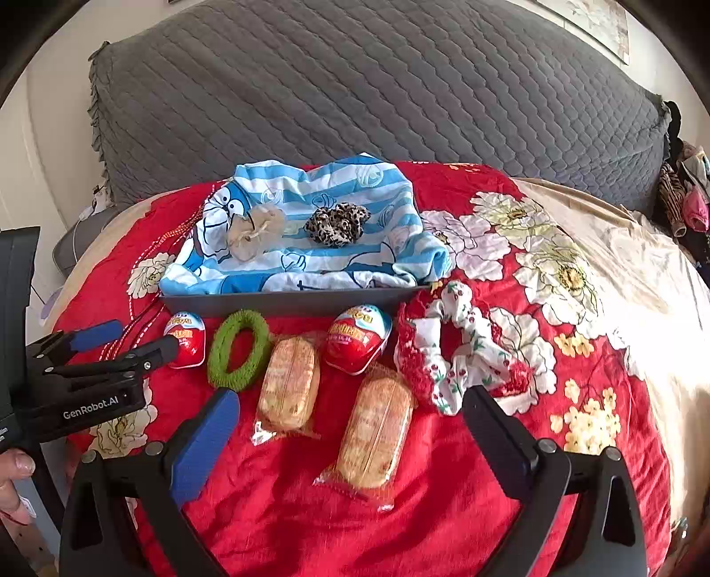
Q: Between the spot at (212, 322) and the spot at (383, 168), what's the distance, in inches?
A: 11.8 in
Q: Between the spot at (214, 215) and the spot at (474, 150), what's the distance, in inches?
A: 24.1 in
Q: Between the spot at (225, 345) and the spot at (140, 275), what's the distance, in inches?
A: 9.0 in
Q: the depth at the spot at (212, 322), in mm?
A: 279 mm
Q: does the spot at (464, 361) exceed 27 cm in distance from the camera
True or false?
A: false
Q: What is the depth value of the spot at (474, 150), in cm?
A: 55.3 cm
